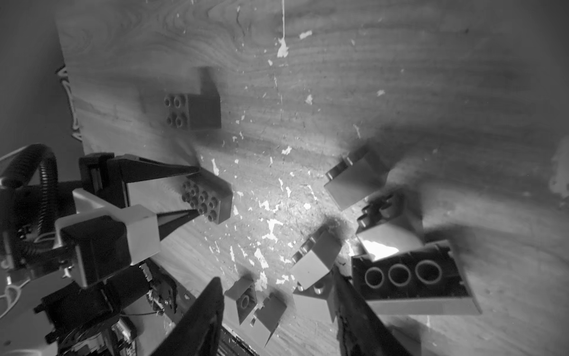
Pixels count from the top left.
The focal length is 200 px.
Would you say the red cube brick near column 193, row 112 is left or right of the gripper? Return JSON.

{"value": "left"}

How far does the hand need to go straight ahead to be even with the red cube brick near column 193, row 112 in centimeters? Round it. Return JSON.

{"value_cm": 13}

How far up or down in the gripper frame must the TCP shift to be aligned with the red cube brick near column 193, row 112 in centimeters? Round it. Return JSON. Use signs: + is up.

{"up_cm": 5}

